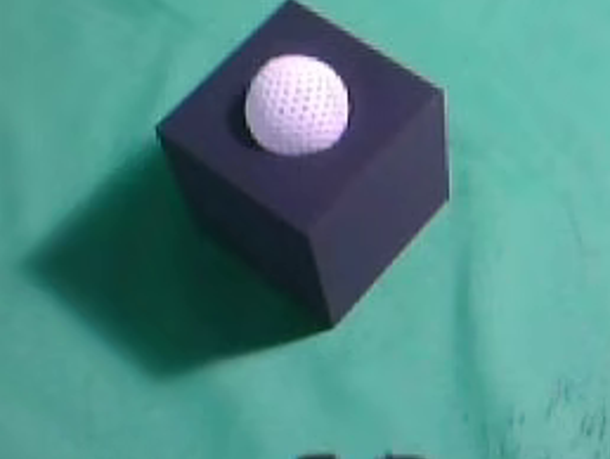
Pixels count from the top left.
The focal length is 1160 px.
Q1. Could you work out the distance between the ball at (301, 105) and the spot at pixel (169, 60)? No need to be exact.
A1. 164 millimeters

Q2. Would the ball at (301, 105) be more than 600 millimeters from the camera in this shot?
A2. No

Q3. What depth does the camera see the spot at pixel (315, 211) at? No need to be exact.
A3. 425 millimeters

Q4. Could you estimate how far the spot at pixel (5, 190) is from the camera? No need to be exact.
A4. 554 millimeters

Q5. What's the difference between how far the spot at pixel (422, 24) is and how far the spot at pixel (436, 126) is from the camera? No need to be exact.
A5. 110 millimeters

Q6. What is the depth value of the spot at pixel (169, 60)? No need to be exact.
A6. 582 millimeters

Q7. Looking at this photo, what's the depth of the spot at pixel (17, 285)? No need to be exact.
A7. 526 millimeters

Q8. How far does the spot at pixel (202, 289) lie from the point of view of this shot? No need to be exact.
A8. 512 millimeters

